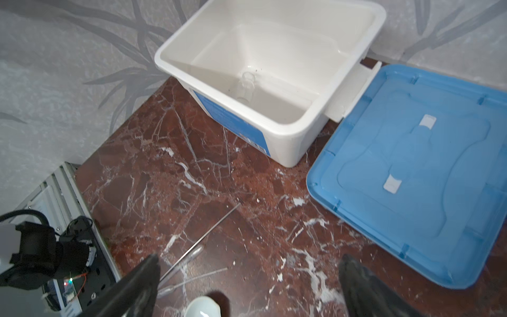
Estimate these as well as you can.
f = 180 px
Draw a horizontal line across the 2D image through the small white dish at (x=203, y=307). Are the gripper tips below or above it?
In the 2D image, the gripper tips are above the small white dish at (x=203, y=307).
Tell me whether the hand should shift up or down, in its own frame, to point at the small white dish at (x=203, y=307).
You'd move down.
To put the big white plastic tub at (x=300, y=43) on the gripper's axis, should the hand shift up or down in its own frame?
It's up in the gripper's frame.
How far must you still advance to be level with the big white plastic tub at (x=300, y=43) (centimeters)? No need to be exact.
Looks like 36cm.
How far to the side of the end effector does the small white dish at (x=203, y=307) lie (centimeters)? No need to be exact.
Roughly 7cm to the left.
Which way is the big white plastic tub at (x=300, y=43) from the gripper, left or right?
From what I can see, right.
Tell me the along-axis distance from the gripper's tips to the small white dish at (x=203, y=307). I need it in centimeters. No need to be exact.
10cm forward.
